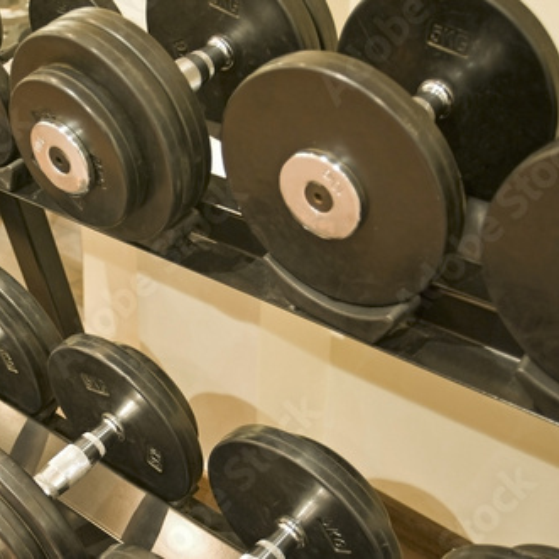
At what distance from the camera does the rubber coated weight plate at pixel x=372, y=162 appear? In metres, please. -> About 1.157 m
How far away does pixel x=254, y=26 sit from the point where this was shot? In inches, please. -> About 56.3 in
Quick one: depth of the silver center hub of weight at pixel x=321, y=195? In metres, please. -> About 1.191 m
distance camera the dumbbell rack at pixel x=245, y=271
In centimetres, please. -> About 136.1 cm
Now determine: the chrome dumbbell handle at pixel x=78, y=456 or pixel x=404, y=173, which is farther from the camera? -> The chrome dumbbell handle at pixel x=78, y=456
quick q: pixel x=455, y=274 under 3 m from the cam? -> Yes
